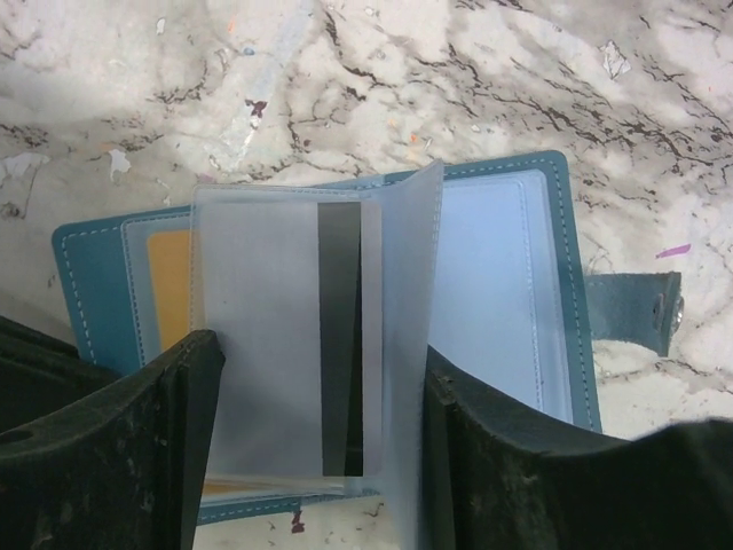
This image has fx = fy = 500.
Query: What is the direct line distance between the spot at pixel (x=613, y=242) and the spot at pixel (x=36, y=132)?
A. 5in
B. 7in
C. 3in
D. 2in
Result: B.
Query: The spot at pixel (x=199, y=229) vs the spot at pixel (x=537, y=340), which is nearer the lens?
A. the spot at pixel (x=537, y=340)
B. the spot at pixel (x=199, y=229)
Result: B.
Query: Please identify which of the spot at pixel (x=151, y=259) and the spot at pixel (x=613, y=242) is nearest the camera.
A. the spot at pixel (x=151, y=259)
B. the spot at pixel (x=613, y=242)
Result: A.
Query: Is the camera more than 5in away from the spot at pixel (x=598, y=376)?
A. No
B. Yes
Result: B.
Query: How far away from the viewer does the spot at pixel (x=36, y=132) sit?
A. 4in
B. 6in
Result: B.
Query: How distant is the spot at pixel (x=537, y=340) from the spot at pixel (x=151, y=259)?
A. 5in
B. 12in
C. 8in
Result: A.
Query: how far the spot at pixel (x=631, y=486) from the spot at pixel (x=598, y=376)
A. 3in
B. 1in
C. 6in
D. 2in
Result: C.
